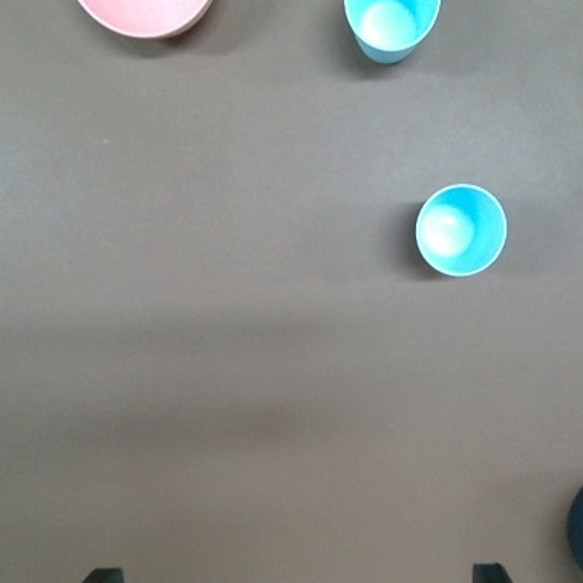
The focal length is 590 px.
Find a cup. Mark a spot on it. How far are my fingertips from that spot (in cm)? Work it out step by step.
Where the fingertips would meet: pixel (301, 572), depth ≈ 16.4 cm
Cup: pixel (392, 19), depth ≈ 53.2 cm
Forward = object depth − fingertip depth = 53.2 − 16.4 = 36.8 cm
Right of the fingertips ≈ 5.8 cm
Down from the fingertips ≈ -36.6 cm
Total distance = √(forward² + right² + down²) = √(36.8² + 5.8² + (-36.6)²) = 52.2 cm
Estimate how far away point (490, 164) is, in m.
0.566
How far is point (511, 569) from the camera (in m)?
0.661
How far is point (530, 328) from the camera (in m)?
0.599
